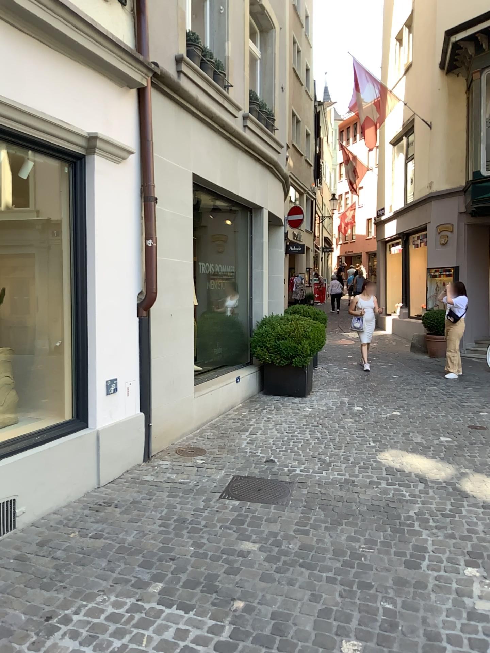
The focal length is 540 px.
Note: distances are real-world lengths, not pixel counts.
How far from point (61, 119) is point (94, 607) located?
2.95 metres

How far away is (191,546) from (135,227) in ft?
8.69

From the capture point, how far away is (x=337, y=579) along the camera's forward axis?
2916 mm

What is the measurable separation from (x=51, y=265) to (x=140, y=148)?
4.09 ft

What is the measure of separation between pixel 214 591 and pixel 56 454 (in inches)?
60.8

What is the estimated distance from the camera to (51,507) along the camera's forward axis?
3662 mm

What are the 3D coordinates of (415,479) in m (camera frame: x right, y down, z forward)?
(1.38, 1.26, 4.41)

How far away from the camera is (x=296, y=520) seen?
362 centimetres

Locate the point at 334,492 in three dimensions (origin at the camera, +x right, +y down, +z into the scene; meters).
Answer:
(0.67, 1.27, 4.12)

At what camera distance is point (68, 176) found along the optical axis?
13.5ft

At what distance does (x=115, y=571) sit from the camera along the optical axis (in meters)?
2.93

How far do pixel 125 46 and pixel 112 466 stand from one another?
3.27 meters

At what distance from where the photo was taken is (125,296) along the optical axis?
452cm

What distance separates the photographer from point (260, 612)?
2613 mm

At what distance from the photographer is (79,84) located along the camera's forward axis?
3830 mm

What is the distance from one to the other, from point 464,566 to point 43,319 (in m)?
3.61

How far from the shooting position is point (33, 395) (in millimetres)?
4668

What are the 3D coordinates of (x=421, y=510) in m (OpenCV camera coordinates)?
(1.23, 1.31, 3.83)
